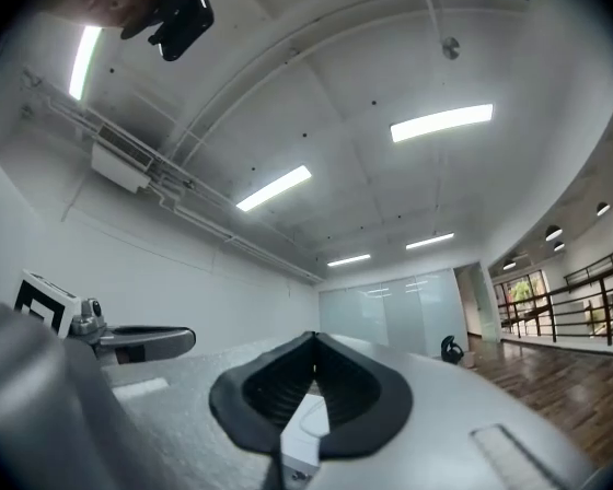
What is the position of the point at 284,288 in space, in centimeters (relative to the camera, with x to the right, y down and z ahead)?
(-51.9, 99.0, 371.1)

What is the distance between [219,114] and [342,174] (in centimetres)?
182.3

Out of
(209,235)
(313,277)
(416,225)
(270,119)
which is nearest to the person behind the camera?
(270,119)

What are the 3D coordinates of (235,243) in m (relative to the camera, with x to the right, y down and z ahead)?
(-1.215, -0.035, 2.749)

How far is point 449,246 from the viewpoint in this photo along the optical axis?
3.280 m

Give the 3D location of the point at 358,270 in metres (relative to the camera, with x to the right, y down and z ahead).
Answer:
(1.422, 0.700, 4.369)

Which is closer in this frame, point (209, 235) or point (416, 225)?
point (209, 235)

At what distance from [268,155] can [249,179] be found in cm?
55.0

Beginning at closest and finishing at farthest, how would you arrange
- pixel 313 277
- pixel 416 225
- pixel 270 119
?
pixel 270 119
pixel 416 225
pixel 313 277

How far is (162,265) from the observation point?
188.5 cm

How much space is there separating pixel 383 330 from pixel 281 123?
4.363 meters

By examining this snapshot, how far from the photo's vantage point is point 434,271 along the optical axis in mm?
3283

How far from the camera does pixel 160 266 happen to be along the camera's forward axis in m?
1.857

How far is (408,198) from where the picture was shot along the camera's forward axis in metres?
2.740

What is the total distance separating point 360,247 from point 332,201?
1.807 meters

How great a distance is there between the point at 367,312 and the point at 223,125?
14.894 ft

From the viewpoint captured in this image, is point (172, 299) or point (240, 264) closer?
point (172, 299)

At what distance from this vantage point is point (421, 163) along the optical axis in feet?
6.786

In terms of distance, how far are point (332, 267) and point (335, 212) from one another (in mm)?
2124

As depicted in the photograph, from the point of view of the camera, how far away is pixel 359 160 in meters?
2.184

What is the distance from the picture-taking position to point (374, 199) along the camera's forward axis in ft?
9.301

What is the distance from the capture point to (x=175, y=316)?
181.9 centimetres

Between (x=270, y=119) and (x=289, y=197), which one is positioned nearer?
(x=270, y=119)
